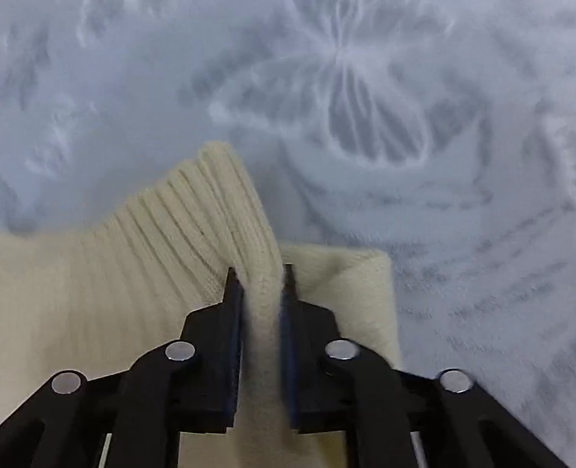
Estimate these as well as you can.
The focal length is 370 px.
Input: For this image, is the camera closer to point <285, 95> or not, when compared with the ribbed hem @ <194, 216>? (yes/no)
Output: no
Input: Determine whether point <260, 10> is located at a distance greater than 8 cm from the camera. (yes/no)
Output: yes
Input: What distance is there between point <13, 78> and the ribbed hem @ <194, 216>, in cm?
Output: 28.7 cm
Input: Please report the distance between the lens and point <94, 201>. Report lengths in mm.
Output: 182 mm
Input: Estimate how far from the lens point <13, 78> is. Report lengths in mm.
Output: 261 mm
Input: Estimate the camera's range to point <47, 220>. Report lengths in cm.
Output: 18.8 cm
